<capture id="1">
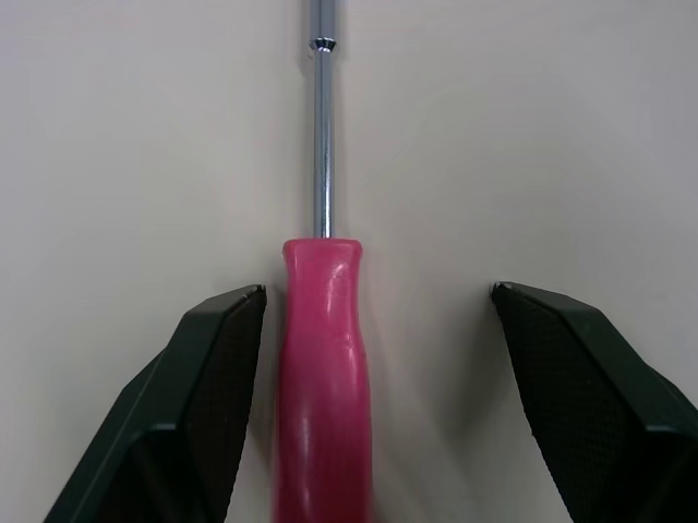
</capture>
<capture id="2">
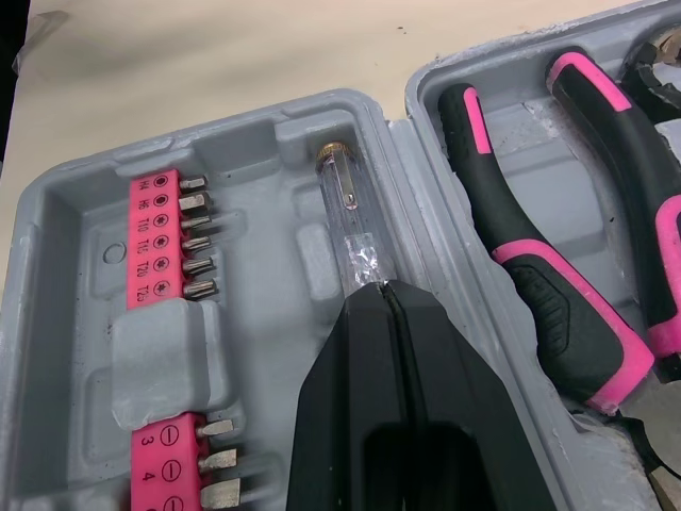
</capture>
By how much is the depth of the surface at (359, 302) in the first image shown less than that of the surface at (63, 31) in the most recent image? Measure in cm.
11.0
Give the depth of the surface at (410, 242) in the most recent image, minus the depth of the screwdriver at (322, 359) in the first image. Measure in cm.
2.6
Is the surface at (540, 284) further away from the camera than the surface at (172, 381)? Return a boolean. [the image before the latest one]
True
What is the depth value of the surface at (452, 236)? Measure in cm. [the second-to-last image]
10.1
